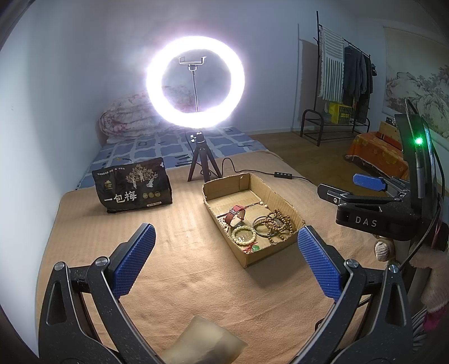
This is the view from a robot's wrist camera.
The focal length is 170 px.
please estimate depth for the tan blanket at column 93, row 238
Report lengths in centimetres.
About 36.3 centimetres.
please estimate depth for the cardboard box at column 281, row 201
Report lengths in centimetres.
About 43.2 centimetres.
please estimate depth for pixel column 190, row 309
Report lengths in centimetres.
About 24.8 centimetres.
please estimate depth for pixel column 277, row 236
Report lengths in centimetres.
About 39.0 centimetres.
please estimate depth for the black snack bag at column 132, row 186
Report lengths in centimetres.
About 45.6 centimetres.
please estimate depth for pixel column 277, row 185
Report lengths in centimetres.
About 58.3 centimetres.
